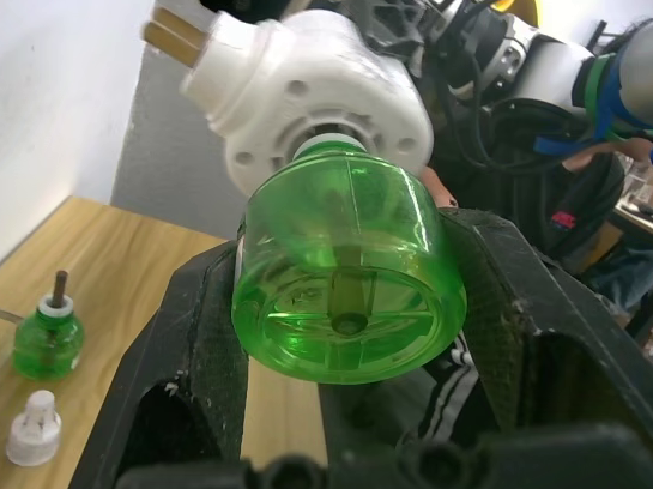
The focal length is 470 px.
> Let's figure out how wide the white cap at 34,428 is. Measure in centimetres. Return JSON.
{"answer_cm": 2.9}
